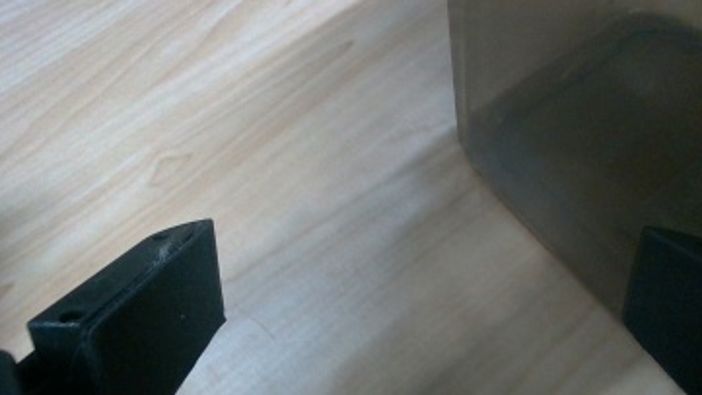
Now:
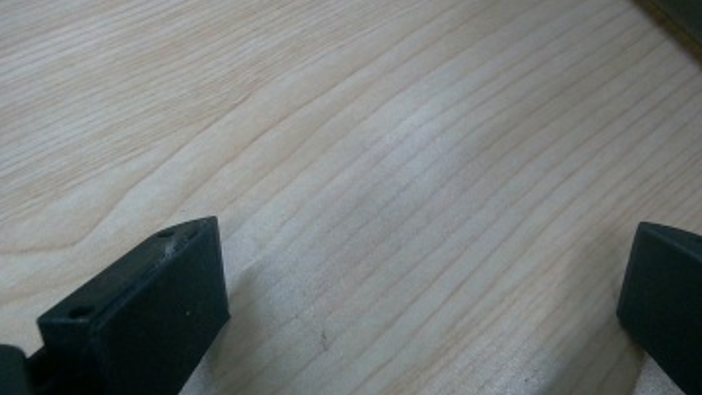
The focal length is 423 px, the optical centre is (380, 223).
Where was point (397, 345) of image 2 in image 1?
out of view
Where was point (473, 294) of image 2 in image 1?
out of view
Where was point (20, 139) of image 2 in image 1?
out of view
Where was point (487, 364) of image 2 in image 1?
out of view
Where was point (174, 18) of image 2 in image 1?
out of view
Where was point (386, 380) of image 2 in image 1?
out of view
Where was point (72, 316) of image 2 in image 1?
on the gripper
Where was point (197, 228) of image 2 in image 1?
on the gripper
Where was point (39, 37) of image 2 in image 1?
out of view
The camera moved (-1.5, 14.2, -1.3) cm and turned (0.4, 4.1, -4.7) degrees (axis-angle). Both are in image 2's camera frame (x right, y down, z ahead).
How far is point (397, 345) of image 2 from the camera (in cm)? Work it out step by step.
Match in image 1: out of view, so can't triangulate
Depth ≈ 9.4 cm
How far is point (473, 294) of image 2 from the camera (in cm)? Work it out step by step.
Match in image 1: out of view, so can't triangulate
Depth ≈ 9.9 cm
